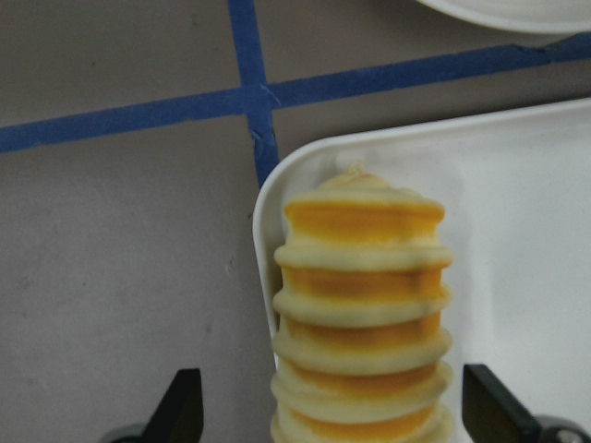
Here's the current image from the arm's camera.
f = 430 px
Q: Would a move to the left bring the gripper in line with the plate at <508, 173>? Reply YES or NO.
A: NO.
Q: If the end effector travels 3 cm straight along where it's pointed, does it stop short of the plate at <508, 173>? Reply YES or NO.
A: NO.
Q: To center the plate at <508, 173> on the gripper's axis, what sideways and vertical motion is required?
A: Right by 7.2 cm; up by 7.7 cm.
